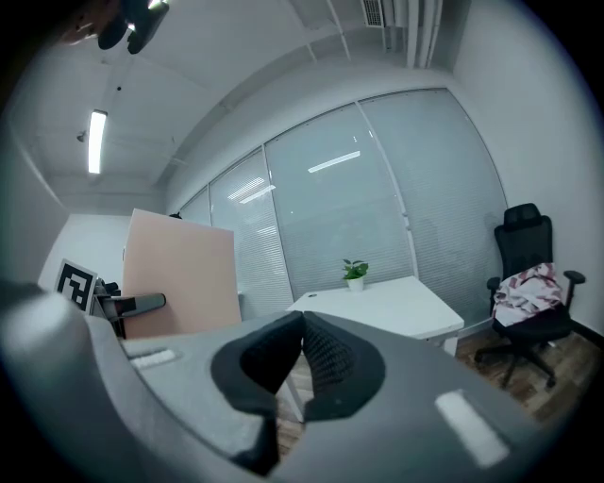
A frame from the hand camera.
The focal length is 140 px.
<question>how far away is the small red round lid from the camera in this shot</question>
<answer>This photo doesn't show any small red round lid.</answer>
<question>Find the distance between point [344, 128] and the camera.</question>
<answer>1.116 m</answer>
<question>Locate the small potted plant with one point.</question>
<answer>[356, 272]</answer>
